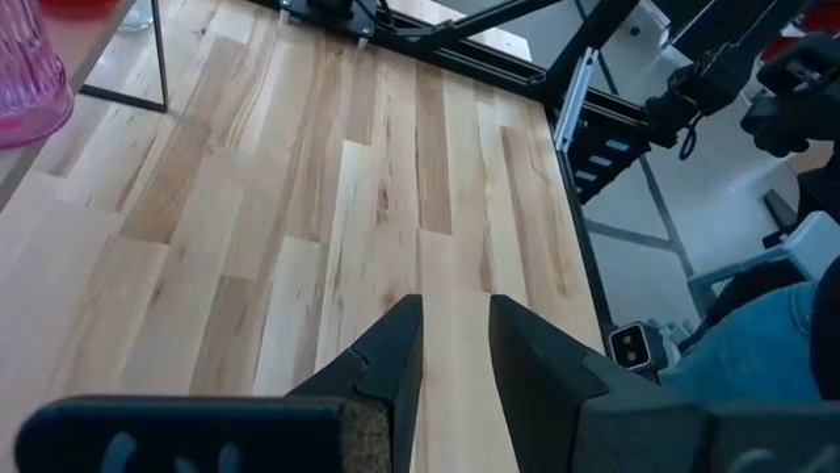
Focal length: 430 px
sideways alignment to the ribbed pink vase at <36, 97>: Left by 8 in.
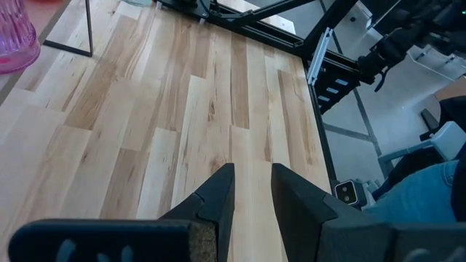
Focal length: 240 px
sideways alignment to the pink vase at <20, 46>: Left by 8 in.
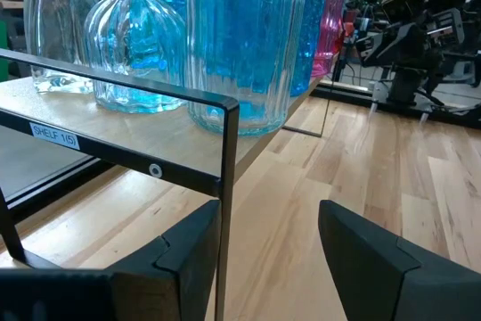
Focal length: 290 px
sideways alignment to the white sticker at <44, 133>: Left by 5 in.
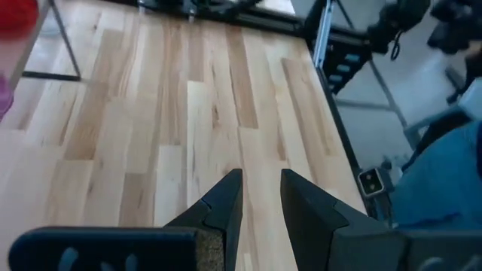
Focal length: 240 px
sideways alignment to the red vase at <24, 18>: Left by 9 in.
